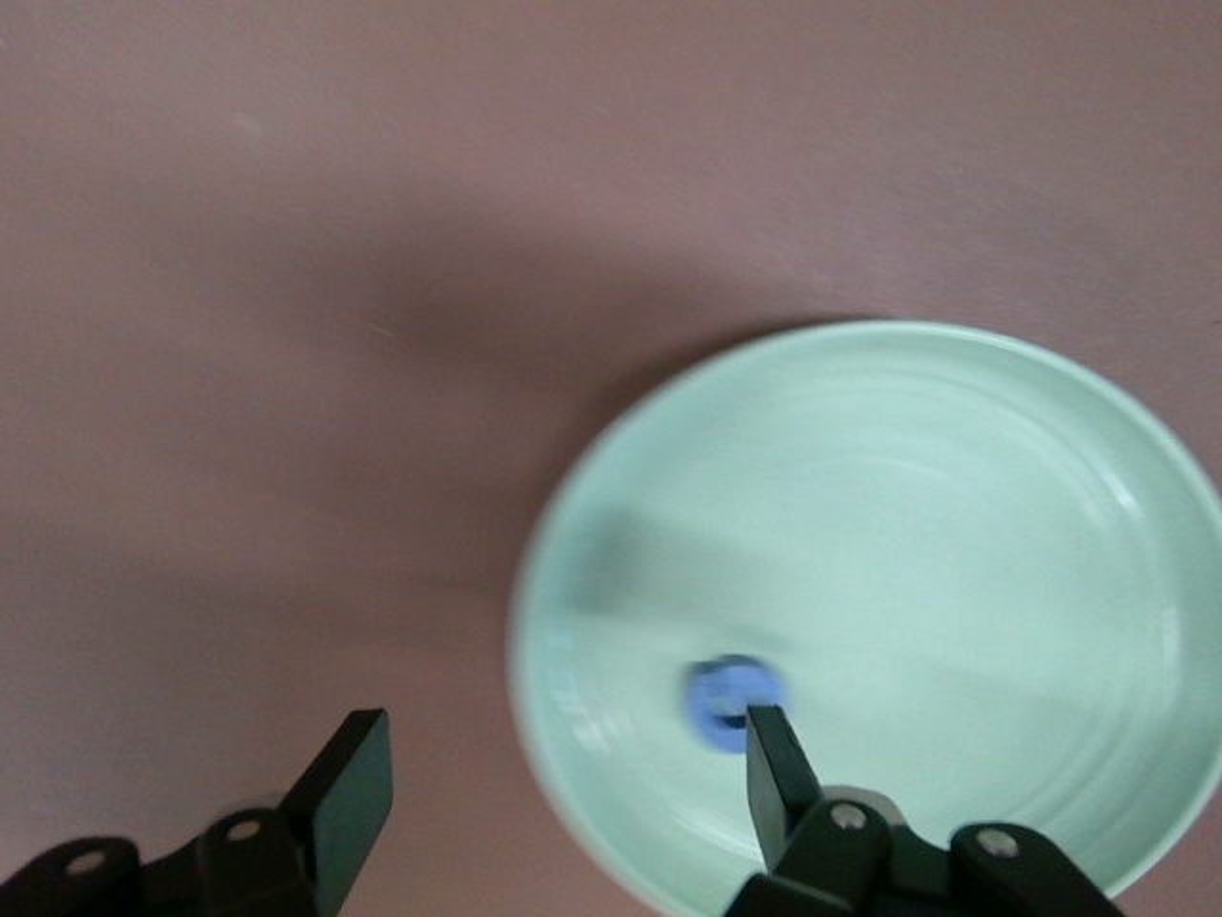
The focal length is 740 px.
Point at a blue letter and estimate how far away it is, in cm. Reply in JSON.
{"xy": [730, 700], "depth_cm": 22.6}
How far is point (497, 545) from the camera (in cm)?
23.1
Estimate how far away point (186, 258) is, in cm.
22.1
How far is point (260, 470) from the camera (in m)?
0.234
